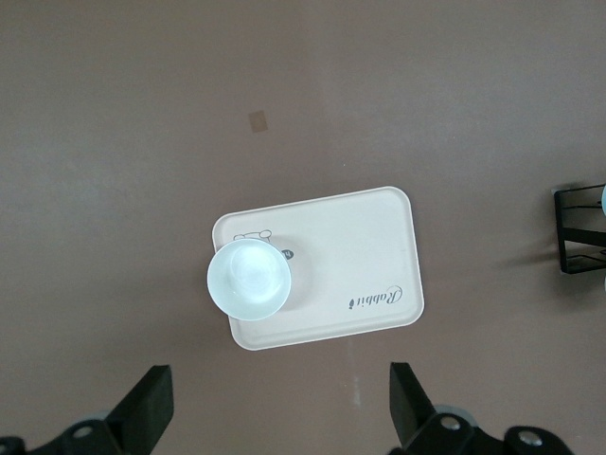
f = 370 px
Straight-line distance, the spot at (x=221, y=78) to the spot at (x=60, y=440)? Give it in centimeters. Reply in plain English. The vector from the spot at (x=221, y=78) to the spot at (x=60, y=440) has a length of 53.1 cm.
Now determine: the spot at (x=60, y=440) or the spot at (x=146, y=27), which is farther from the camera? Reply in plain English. Of the spot at (x=60, y=440) and the spot at (x=146, y=27), the one with the larger depth is the spot at (x=146, y=27).
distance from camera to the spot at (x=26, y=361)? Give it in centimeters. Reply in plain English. From the lens, the spot at (x=26, y=361) is about 59.5 cm away.
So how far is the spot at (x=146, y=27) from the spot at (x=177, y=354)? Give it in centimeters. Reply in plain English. The distance separating the spot at (x=146, y=27) and the spot at (x=177, y=354) is roughly 50.4 cm.
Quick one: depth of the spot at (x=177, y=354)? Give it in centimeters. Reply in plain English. Along the camera's viewing axis, the spot at (x=177, y=354) is 59.2 cm out.
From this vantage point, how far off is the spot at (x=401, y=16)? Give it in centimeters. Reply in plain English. The z-distance from the camera to the spot at (x=401, y=16) is 53.3 cm.
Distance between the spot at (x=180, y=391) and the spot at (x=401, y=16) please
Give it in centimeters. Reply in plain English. Between the spot at (x=180, y=391) and the spot at (x=401, y=16), the distance is 67.5 cm.
